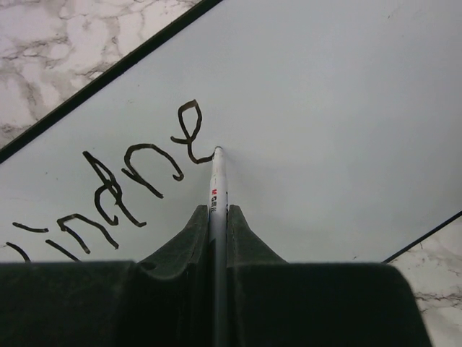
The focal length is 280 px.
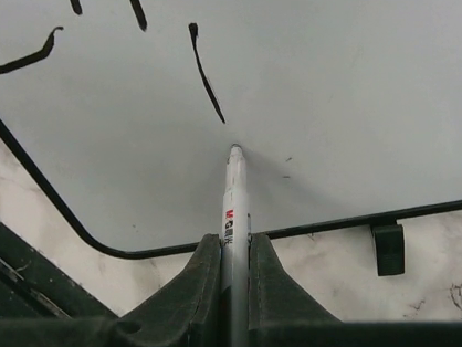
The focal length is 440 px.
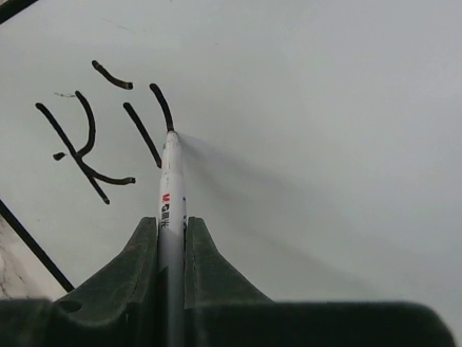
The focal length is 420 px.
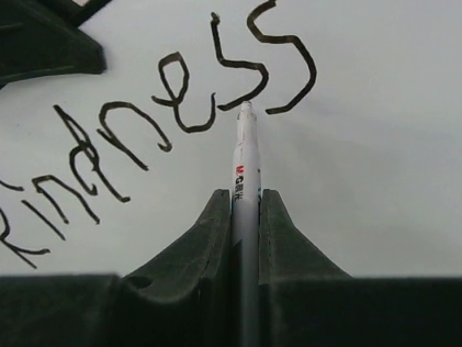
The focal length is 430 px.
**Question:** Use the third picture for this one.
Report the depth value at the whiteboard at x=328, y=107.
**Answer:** 16.7 centimeters.

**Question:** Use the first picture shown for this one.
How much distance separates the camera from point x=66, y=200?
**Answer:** 17.1 centimeters.

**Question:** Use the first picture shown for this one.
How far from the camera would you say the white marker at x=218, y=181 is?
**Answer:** 15.8 centimeters.

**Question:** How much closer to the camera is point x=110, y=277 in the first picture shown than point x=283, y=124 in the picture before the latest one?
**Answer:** 13.7 centimeters.

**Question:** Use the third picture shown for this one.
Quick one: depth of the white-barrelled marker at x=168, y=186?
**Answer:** 15.7 centimeters.

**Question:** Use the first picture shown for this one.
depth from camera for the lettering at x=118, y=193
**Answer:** 17.8 centimeters.

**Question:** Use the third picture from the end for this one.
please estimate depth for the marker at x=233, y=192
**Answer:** 15.9 centimeters.

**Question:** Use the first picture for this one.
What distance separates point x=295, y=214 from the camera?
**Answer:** 22.4 centimeters.

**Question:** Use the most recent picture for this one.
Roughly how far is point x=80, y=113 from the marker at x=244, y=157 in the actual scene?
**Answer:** 10.8 centimeters.

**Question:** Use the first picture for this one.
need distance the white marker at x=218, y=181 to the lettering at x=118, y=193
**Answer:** 6.8 centimeters.

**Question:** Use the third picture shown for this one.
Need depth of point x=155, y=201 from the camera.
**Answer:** 19.8 centimeters.

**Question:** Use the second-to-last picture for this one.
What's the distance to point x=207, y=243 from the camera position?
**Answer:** 12.1 centimeters.

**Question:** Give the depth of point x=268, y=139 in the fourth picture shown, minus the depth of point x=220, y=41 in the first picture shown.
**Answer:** 7.7 centimeters.

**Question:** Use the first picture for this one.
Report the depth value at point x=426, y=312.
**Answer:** 30.2 centimeters.

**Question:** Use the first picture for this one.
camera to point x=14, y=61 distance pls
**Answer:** 46.3 centimeters.

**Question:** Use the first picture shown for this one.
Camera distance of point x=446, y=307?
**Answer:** 29.9 centimeters.

